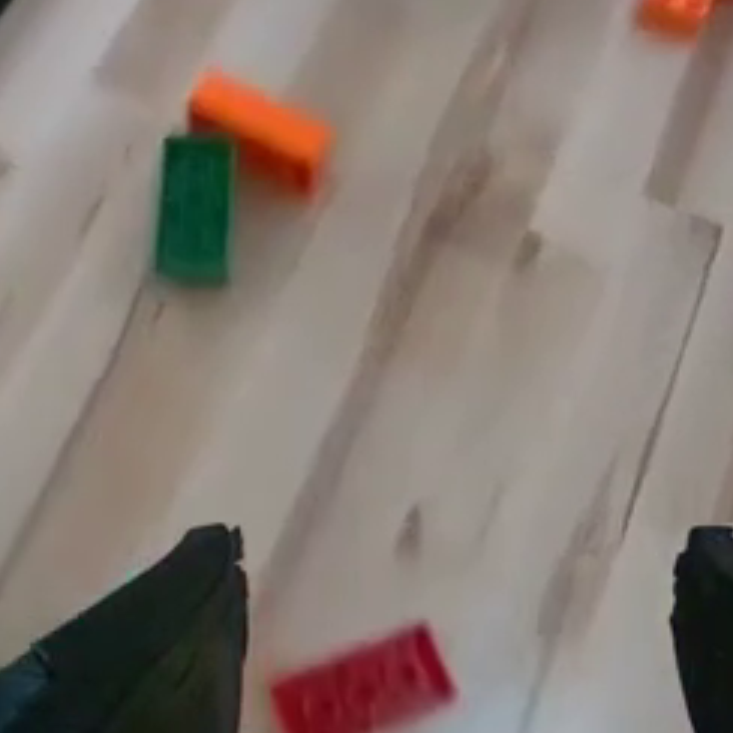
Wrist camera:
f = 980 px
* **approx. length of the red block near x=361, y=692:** 61 mm
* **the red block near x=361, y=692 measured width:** 28 mm
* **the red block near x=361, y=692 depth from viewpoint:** 358 mm
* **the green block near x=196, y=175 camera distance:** 425 mm
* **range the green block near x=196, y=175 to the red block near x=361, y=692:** 228 mm
